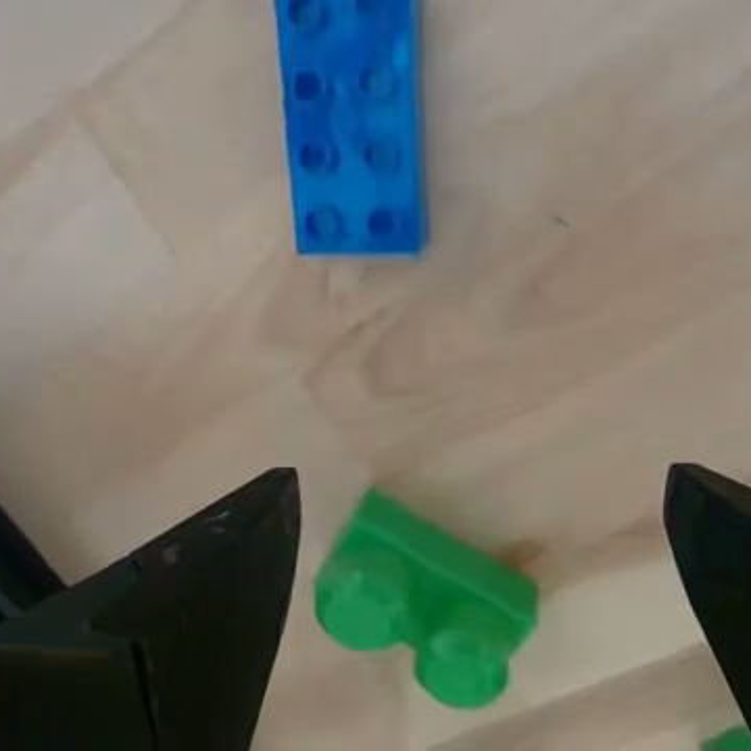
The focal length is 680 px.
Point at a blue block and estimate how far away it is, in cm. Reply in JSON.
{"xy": [349, 126], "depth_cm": 15.9}
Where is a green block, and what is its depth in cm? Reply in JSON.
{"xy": [420, 612], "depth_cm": 19.5}
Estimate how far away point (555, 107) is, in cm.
17.0
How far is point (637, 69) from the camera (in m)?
0.165
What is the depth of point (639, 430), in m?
0.195
